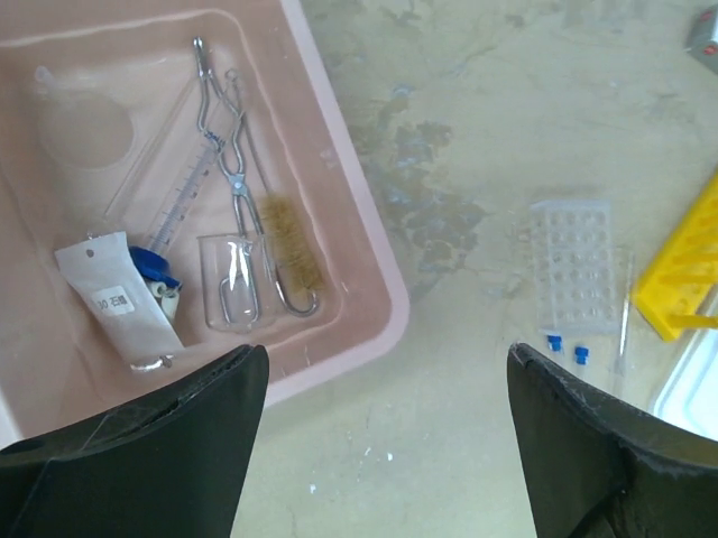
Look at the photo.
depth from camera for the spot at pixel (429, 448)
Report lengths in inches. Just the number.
17.2
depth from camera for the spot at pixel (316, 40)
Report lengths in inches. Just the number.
17.3
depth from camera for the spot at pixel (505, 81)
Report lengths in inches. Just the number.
19.0
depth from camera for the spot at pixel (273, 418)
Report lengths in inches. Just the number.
16.0
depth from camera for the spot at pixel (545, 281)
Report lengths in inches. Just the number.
18.8
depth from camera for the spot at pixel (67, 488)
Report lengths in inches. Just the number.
2.6
